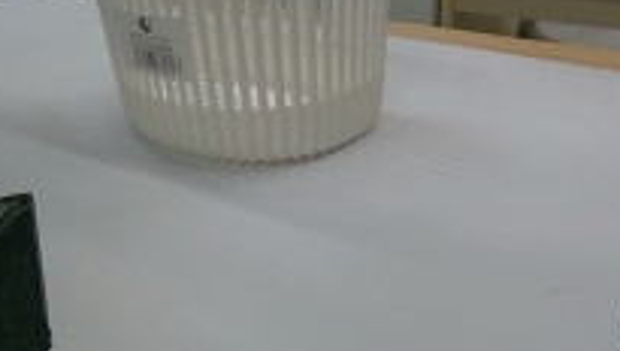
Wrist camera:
depth to the spot at pixel x=98, y=328	22 cm
the spot at pixel x=19, y=116 camera depth	39 cm
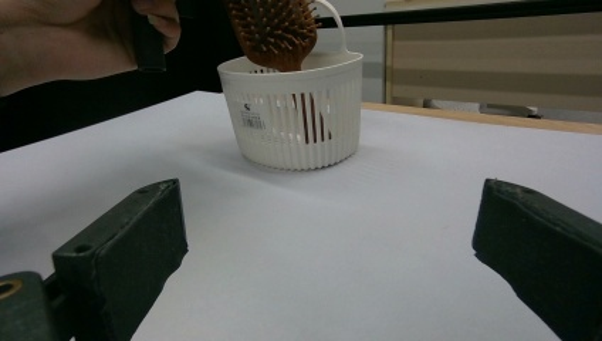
depth to the spot at pixel x=359, y=64	30 cm
the spot at pixel x=540, y=219 camera depth	7 cm
